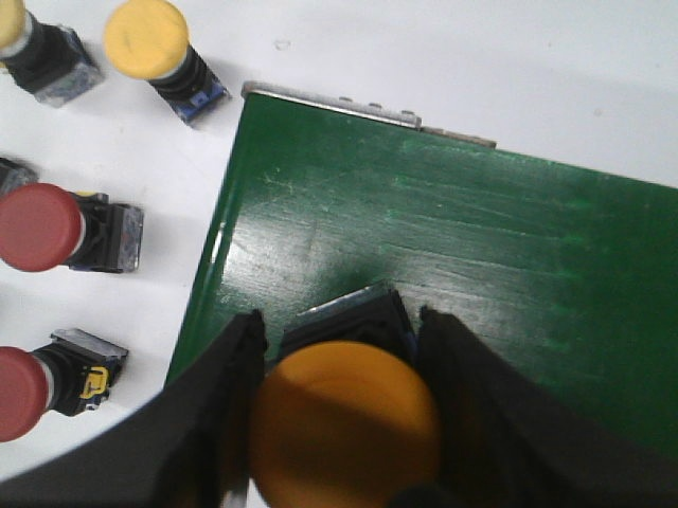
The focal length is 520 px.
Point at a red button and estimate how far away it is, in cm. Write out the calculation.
Location: (40, 222)
Endpoints: (40, 183), (40, 270)
Apparent size = 270 - 183 = 87 px
Real size ≈ 3.7 cm
Distance from the camera = focal length × real size / apparent size = 520 × 3.7 / 87 = 22.1 cm
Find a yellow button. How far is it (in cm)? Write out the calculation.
Location: (146, 31)
Endpoints: (104, 39), (188, 39)
Apparent size = 188 - 104 = 84 px
Real size ≈ 3.6 cm
Distance from the camera = focal length × real size / apparent size = 520 × 3.6 / 84 = 22.3 cm
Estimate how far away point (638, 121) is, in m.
0.285
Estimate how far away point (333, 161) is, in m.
0.221
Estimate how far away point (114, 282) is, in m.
0.291
